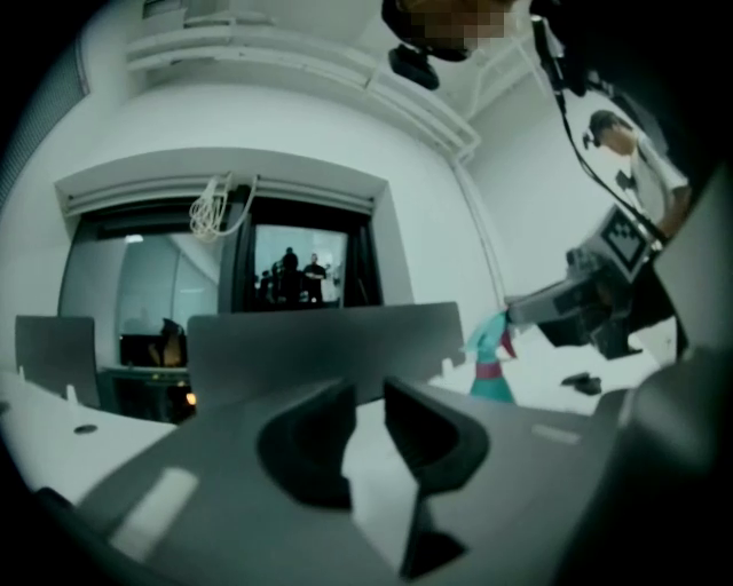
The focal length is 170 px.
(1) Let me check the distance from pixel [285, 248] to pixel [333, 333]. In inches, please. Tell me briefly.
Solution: About 35 in.
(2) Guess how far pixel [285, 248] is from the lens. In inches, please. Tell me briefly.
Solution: Roughly 41 in.
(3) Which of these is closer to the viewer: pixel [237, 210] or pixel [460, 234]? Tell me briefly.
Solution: Pixel [237, 210] is closer.
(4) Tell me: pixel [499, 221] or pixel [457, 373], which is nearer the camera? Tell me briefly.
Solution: Pixel [457, 373] is in front.
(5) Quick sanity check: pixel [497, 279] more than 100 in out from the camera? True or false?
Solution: False.
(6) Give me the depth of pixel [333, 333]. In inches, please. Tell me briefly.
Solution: Depth: 15 in.
